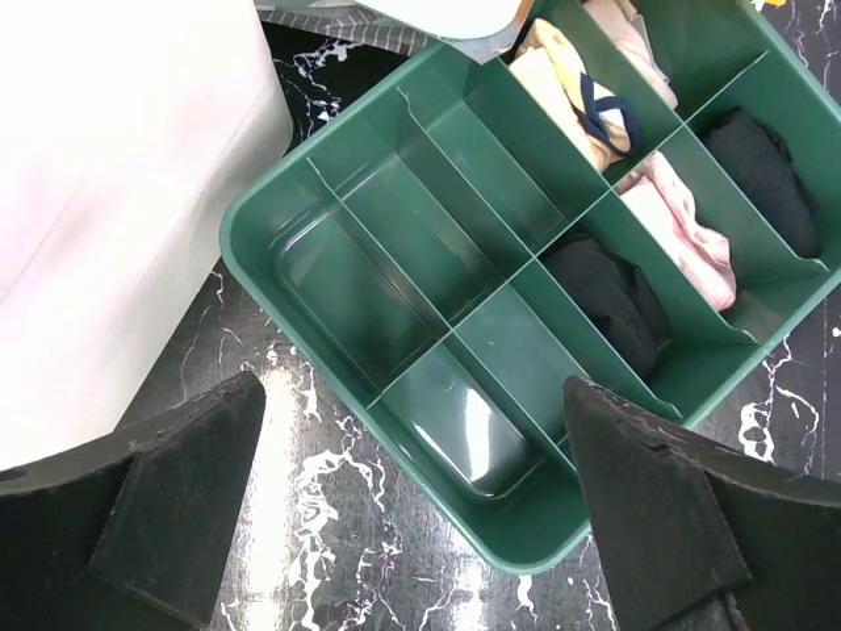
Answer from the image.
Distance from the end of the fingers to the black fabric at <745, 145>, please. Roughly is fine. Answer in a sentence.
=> The black fabric at <745, 145> sits 0.26 metres from the gripper's fingertips.
